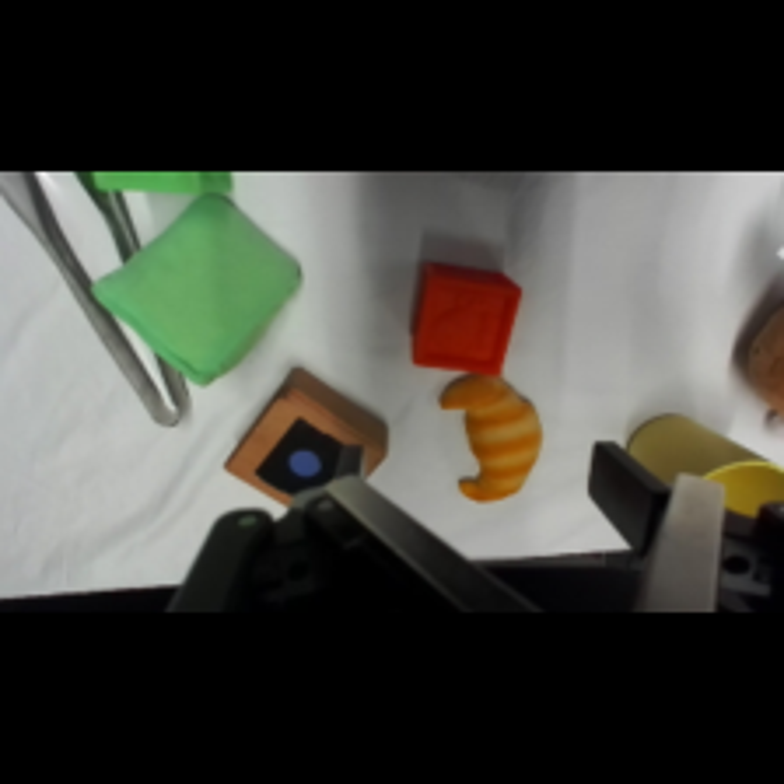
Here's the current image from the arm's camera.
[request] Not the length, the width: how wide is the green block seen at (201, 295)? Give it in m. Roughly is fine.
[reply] 0.10
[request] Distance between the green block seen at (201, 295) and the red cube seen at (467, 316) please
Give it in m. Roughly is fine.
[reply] 0.16
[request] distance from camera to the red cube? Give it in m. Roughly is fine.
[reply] 0.26
